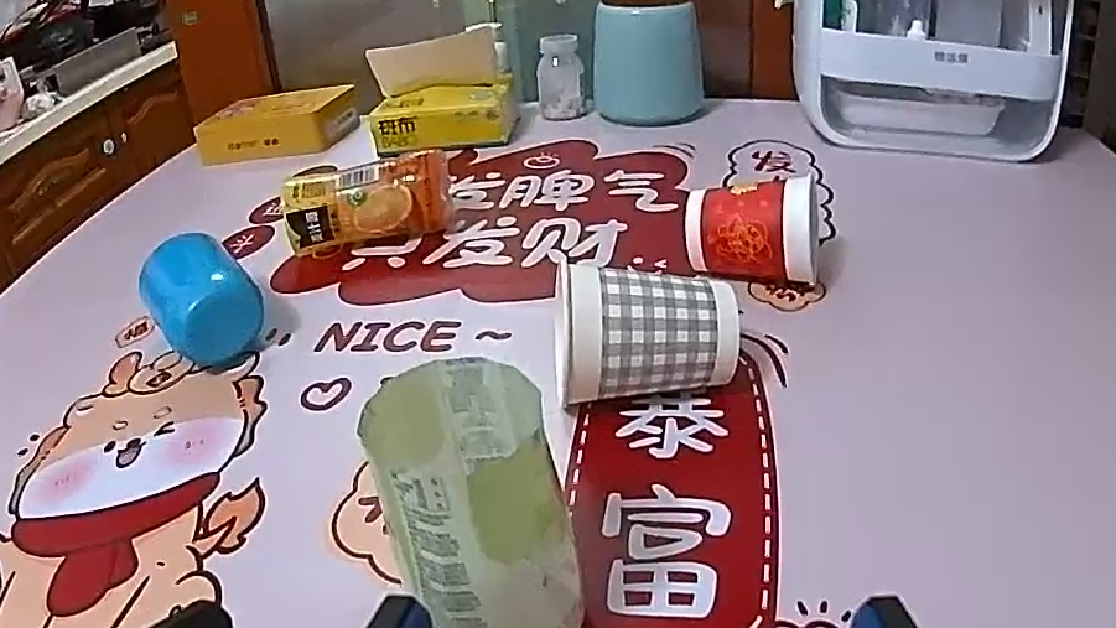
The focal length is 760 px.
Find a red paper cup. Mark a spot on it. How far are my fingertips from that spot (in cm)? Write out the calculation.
Where the fingertips would meet: pixel (647, 617), depth: about 12.9 cm
Red paper cup: pixel (745, 228), depth: about 43.8 cm
Forward = object depth - fingertip depth = 43.8 - 12.9 = 30.9 cm
Right of the fingertips: about 6.1 cm
Down from the fingertips: about -14.3 cm
Straight-line distance = sqrt(forward^2 + right^2 + down^2) = sqrt(30.9^2 + 6.1^2 + (-14.3)^2) = 34.6 cm
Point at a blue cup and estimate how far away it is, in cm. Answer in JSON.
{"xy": [201, 296], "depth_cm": 39.7}
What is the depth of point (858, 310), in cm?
44.8
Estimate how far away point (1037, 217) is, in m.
0.554
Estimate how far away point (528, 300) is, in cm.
46.6
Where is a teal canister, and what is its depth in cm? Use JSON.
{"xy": [648, 32], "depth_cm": 65.3}
